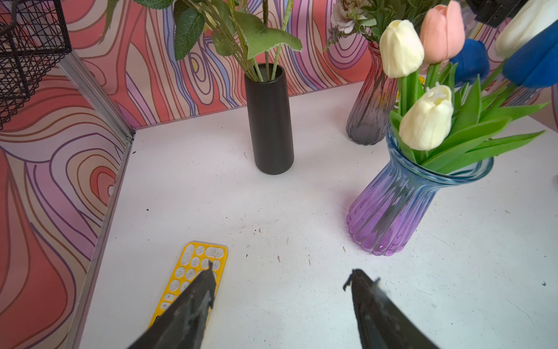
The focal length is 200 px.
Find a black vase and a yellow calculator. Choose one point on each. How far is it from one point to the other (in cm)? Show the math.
Black vase: at (268, 93), depth ≈ 32.4 cm
Yellow calculator: at (200, 253), depth ≈ 36.1 cm
Gap in the image plane ≈ 29.3 cm
Depth gap = 36.1 - 32.4 = 3.7 cm
Straight-line distance = sqrt(gap in the image plane^2 + depth gap^2) = sqrt(29.3^2 + 3.7^2) = 29.5 cm
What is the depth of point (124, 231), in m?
0.40
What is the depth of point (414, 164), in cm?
19.0
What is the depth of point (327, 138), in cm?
53.4
